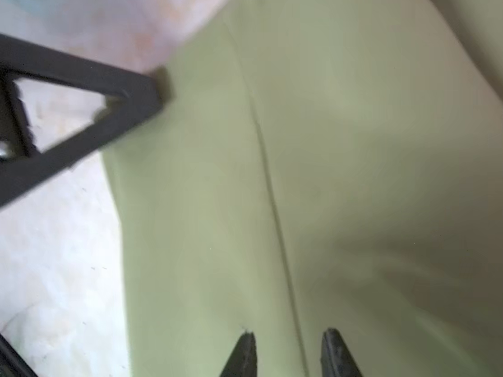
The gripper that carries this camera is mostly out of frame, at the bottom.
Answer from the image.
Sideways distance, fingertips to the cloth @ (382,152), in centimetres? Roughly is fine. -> right: 3 centimetres
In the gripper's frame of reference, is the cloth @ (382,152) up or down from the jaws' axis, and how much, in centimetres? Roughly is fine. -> up: 5 centimetres
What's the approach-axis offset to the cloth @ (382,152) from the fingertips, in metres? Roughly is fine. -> 0.04 metres
